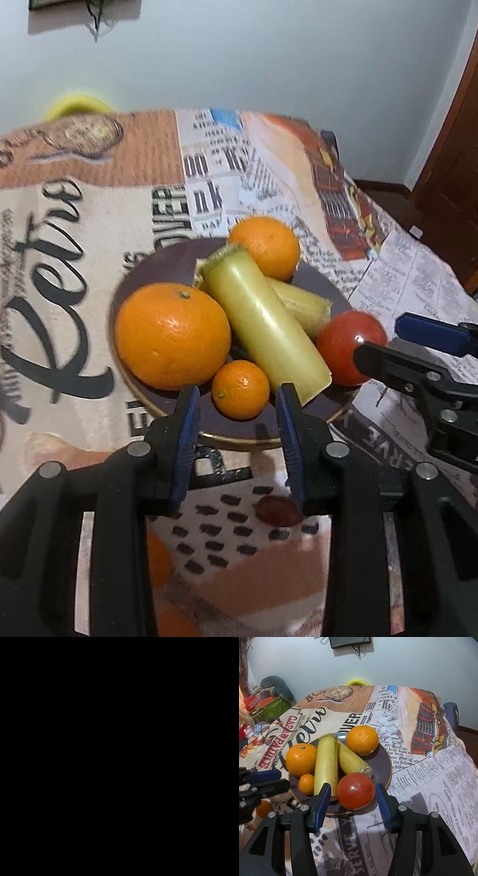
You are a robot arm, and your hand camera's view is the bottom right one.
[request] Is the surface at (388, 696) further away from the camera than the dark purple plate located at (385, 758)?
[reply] yes
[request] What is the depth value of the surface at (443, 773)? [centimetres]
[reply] Close to 17.2 centimetres.
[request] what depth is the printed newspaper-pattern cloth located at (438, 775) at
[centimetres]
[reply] Maybe 17.1 centimetres.
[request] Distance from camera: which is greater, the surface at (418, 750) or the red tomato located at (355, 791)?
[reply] The surface at (418, 750) is the farther one.
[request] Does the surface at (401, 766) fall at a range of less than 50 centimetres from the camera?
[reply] yes
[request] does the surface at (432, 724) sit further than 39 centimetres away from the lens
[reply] no
